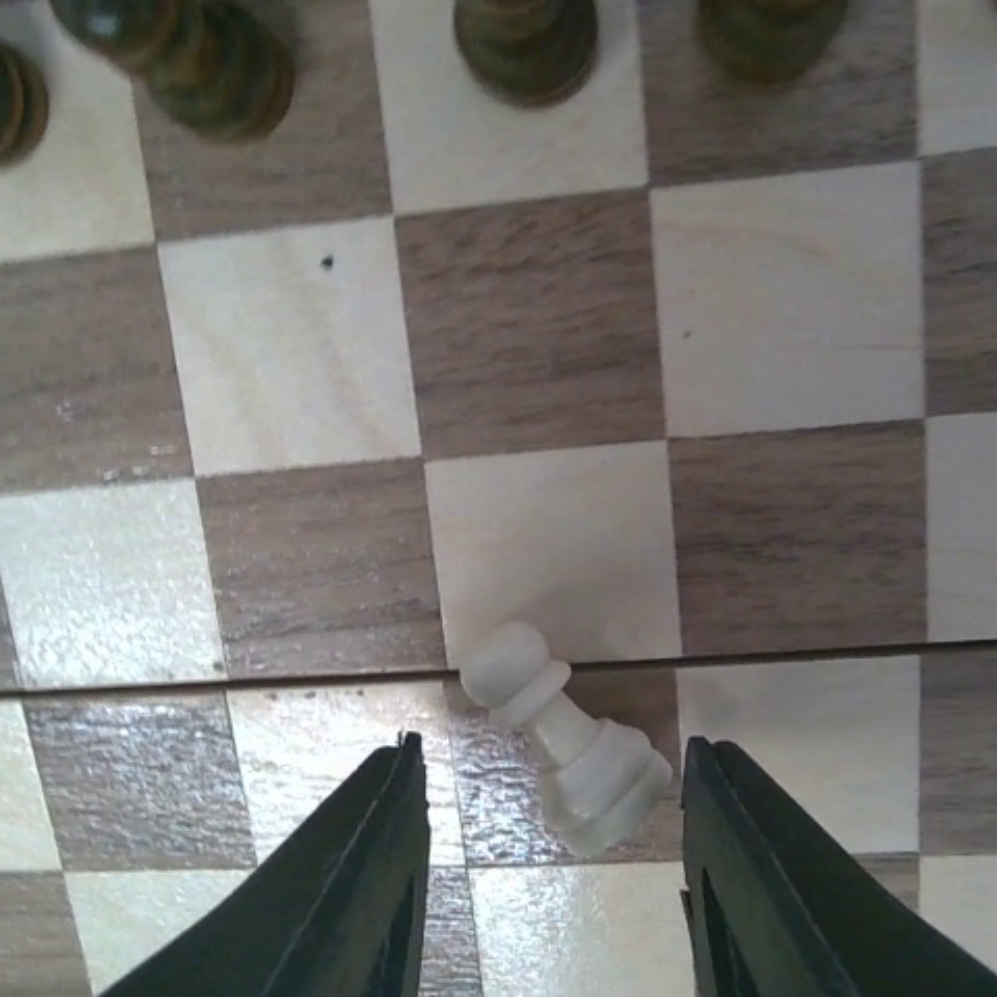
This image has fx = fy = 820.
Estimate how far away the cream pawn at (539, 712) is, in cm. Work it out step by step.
Real span: about 2.9 cm
Opposite edges: (480, 643), (636, 827)
Span in the image = sqrt((636 - 480)^2 + (827 - 643)^2) = 241 px
Distance from the camera = focal length * real span / span in the image = 820 * 2.9 / 241 = 9.9 cm
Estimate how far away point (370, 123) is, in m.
0.10
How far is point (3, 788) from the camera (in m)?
0.12
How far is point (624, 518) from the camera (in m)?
0.10
